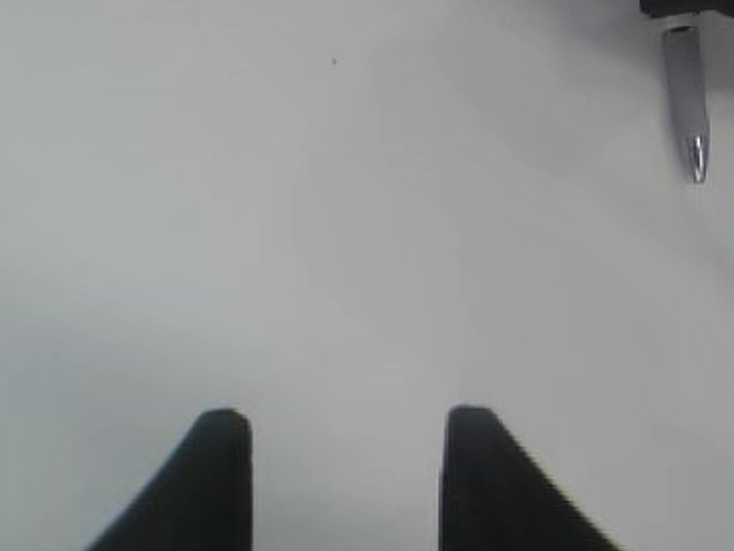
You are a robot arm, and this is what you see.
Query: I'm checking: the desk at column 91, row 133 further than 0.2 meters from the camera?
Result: yes
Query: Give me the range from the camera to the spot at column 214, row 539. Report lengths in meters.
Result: 0.092
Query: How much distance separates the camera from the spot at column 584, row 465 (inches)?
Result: 13.7
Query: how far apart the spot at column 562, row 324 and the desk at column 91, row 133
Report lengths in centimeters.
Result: 17.3
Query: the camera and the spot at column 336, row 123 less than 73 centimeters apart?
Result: yes
